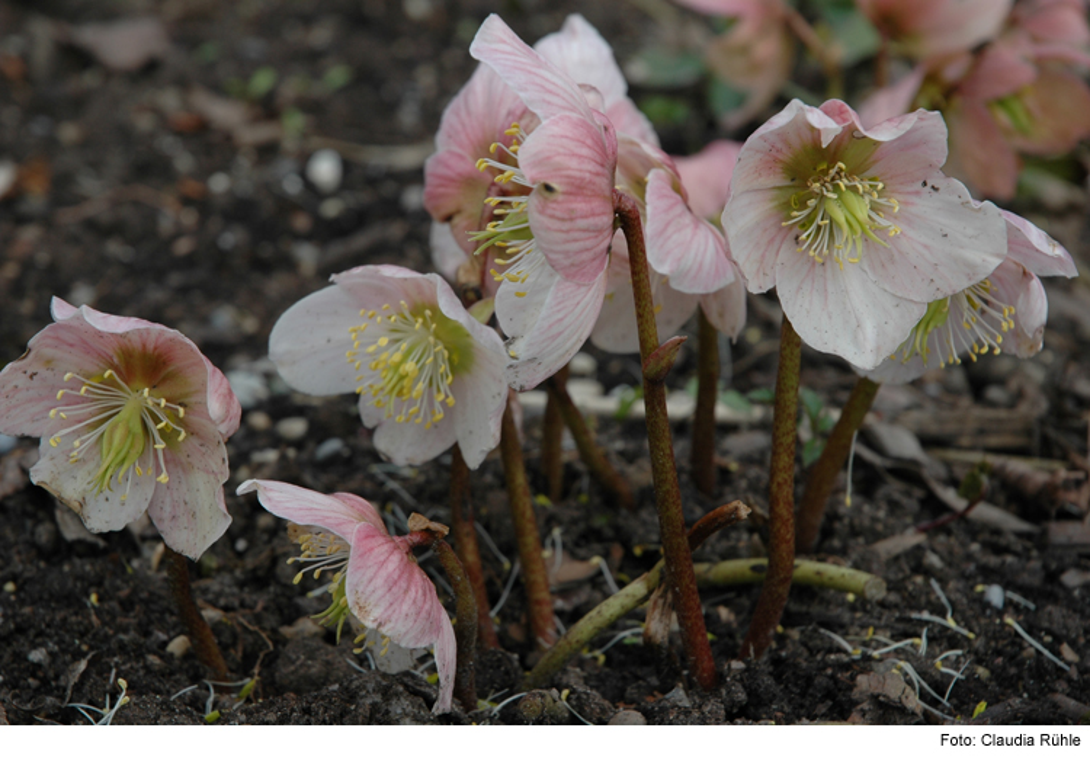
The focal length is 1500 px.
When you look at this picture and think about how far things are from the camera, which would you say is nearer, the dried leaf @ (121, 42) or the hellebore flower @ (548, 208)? the hellebore flower
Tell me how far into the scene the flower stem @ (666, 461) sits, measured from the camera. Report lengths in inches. 11.8 in
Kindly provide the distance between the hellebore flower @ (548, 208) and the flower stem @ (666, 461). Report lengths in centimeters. 6.0 cm
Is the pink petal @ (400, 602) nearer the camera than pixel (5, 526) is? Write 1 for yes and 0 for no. 1
